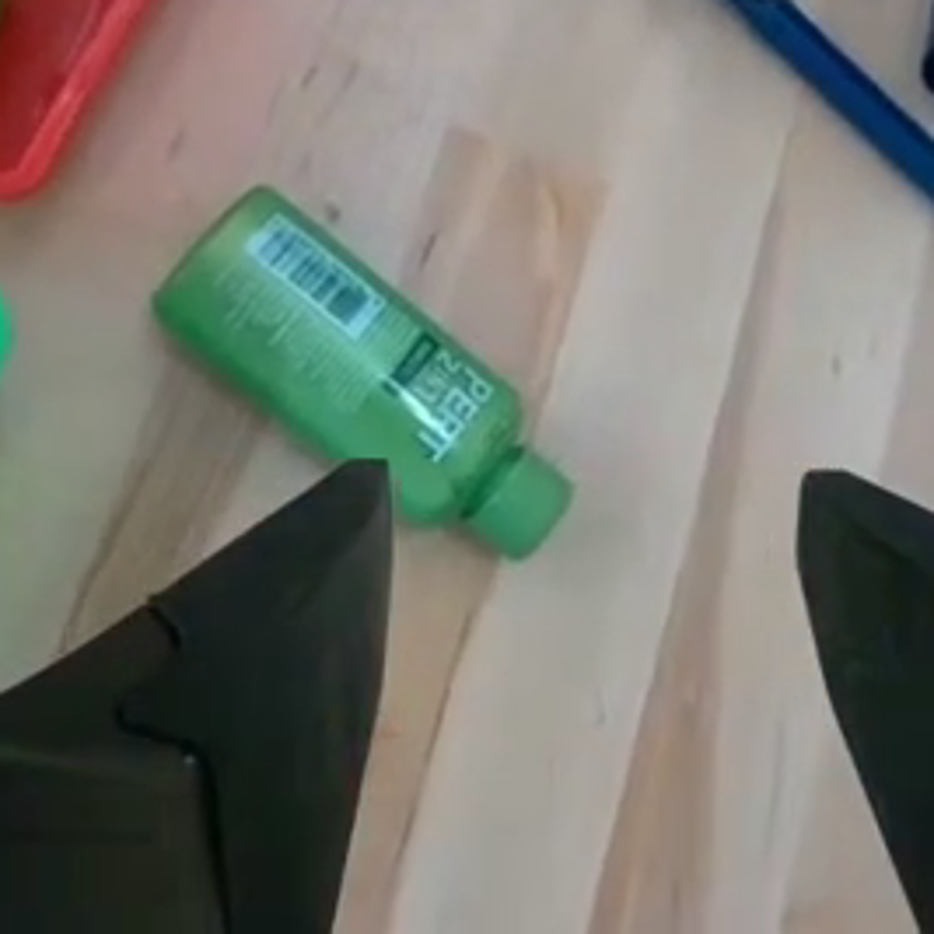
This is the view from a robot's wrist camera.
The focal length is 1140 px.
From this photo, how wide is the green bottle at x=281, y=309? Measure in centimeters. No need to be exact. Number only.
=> 4
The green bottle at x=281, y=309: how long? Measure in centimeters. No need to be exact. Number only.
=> 10
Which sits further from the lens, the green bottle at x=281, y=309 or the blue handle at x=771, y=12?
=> blue handle
